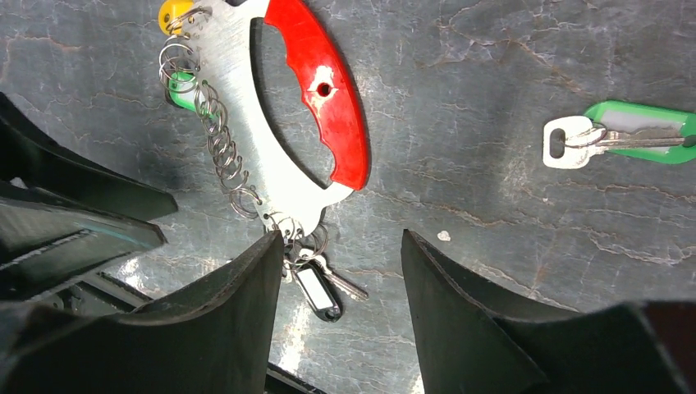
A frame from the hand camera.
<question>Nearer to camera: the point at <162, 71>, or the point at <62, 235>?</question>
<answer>point at <62, 235></answer>
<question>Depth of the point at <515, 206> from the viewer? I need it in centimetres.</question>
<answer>18.3</answer>
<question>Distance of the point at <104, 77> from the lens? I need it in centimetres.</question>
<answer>25.4</answer>
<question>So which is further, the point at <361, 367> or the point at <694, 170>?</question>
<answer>point at <361, 367></answer>
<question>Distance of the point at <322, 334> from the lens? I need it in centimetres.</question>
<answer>24.7</answer>
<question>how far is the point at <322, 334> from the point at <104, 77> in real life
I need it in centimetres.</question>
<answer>24.2</answer>
